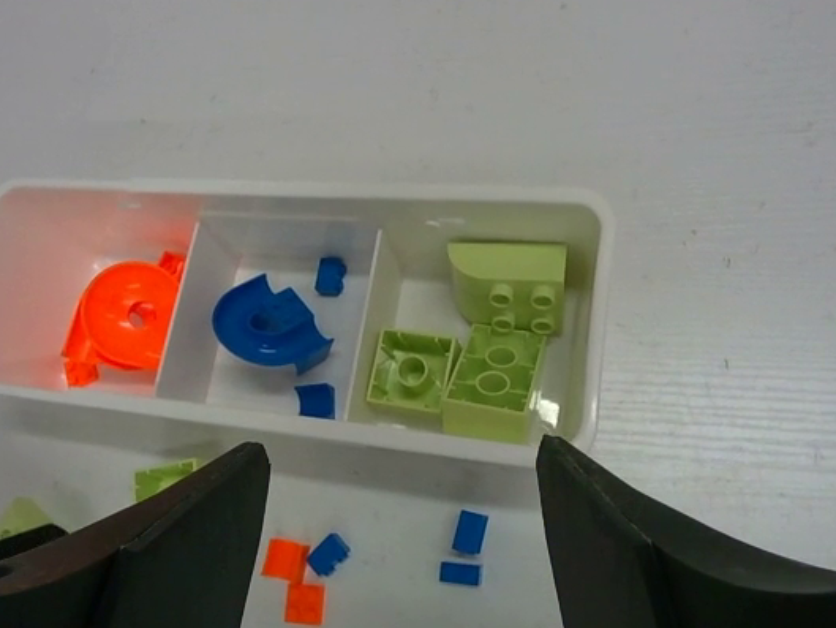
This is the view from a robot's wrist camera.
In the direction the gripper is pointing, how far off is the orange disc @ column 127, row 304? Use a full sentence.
Measured along the approach axis, the fingertips are short of the orange disc @ column 127, row 304 by 12.7 centimetres.
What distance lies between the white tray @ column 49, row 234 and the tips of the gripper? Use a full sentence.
The gap from the gripper tips to the white tray @ column 49, row 234 is around 25.4 centimetres.
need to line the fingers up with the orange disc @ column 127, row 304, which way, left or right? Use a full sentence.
In the photo, the orange disc @ column 127, row 304 is found to the left of the gripper.
